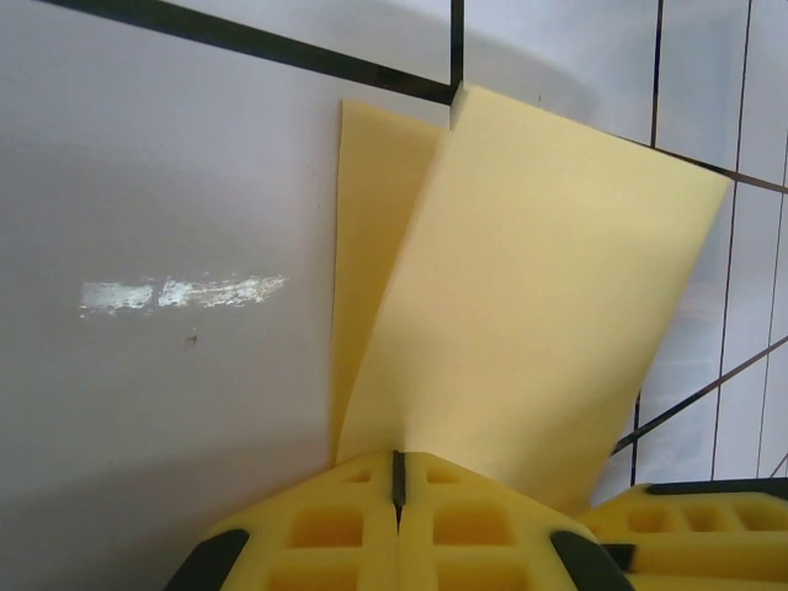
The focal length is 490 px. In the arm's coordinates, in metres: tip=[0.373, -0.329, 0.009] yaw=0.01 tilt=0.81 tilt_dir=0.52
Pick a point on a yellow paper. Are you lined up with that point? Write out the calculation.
Yellow paper: pixel (507, 388)
Where the gripper would land if it went straight down: (389, 470)
Offset right in the image ≈ 0.034 m
Offset up in the image ≈ 0.012 m
Image right, in the arm's axes = (cos(yaw), sin(yaw)) = (cos(0.01), sin(0.01)) = (1.000, 0.010)
Image up, in the arm's axes = (-sin(yaw), cos(yaw)) = (-0.010, 1.000)
Move = offset right * image right + offset up * image up = 0.034 * (1.000, 0.010) + 0.012 * (-0.010, 1.000) = (0.034, 0.012) m
New position = tip + move = (0.373, -0.329) + (0.034, 0.012) = (0.407, -0.317) m
Distance to move = sqrt(0.034^2 + 0.012^2) = 0.036 m
Lined up (within 0.02 m)? 0.036 >= 0.02, so no
